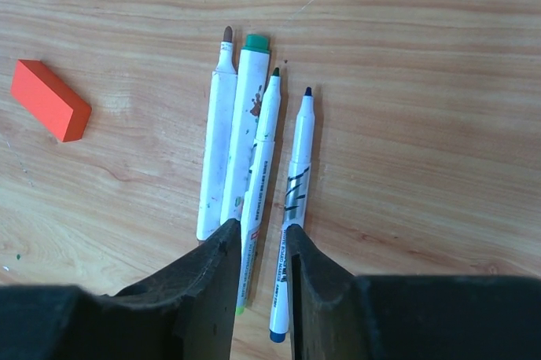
### Would you mind estimating how wide the orange-red block seen at [39, 90] is?
(1) 1.8 inches
(2) 1.1 inches
(2) 1.1 inches

### Okay, and how long is the orange-red block seen at [39, 90]?
(1) 2.1 inches
(2) 4.2 inches
(1) 2.1 inches

### What's the straight distance from the orange-red block seen at [39, 90] over to the pen seen at [300, 156]?
(1) 1.8 inches
(2) 6.4 inches
(3) 4.2 inches
(4) 2.7 inches
(2) 6.4 inches

